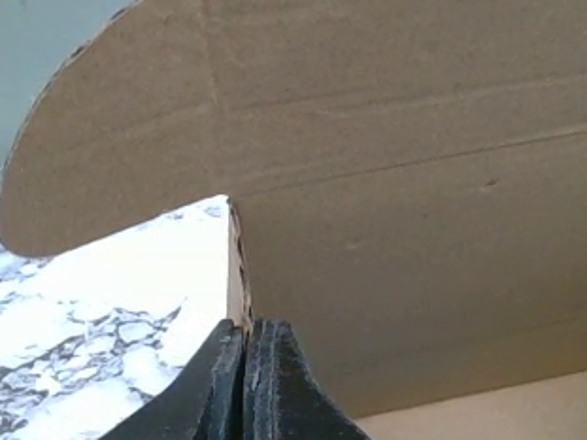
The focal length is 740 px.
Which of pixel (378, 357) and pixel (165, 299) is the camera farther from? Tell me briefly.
The farther one is pixel (165, 299).
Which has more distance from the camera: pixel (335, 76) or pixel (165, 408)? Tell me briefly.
The farther one is pixel (335, 76).
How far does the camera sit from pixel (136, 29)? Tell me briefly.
11.3cm from the camera.
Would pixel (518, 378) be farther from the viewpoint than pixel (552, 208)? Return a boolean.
true
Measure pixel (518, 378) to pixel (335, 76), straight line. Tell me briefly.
It comes to 17.9cm.
